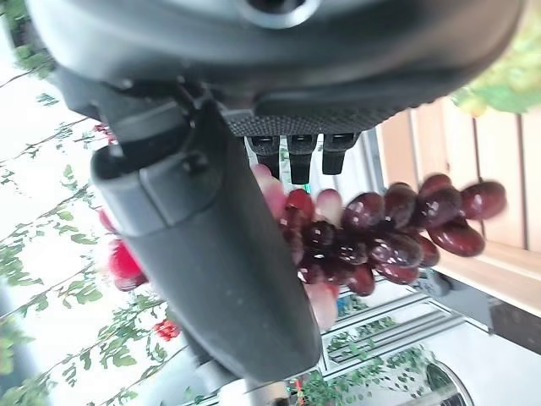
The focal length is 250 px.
The camera's distance to the spot at (151, 199) comes out to 6.0 centimeters.
From the lens, the spot at (119, 150) is about 6.2 centimeters away.
Of the spot at (177, 209) and the spot at (278, 269), the more remote from the camera is the spot at (278, 269).
